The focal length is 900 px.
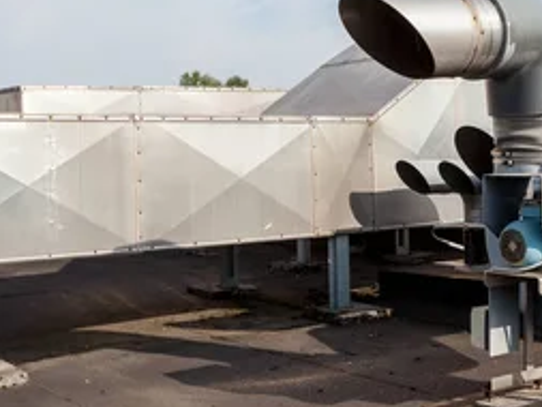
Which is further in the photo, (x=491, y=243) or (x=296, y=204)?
(x=296, y=204)

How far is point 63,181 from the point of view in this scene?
9.03 meters

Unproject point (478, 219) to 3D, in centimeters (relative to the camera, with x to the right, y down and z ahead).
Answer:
(241, 18, 1033)

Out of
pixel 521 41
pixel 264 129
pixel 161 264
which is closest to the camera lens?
pixel 521 41

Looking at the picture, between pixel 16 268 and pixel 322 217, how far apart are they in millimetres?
8631

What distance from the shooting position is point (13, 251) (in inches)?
346

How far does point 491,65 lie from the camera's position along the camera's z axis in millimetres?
6847

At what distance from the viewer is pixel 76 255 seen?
30.4 feet

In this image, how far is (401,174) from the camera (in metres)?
11.3

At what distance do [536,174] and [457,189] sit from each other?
12.1 feet

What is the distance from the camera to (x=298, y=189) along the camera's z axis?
425 inches

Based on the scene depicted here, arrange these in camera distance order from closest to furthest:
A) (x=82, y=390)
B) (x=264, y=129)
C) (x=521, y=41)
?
1. (x=521, y=41)
2. (x=82, y=390)
3. (x=264, y=129)

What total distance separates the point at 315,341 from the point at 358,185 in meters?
2.40

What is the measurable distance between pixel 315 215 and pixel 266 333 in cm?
157

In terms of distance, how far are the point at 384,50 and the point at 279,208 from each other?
3815 millimetres

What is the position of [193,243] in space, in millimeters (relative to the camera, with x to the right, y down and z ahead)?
(-852, 436, 9982)

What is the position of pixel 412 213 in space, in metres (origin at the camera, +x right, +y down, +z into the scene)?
(1.88, 0.13, 11.85)

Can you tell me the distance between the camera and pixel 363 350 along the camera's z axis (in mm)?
9459

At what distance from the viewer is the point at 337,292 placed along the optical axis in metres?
11.3

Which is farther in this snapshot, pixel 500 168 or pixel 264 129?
pixel 264 129

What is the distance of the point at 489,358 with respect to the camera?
891 cm

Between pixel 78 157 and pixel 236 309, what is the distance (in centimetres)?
397
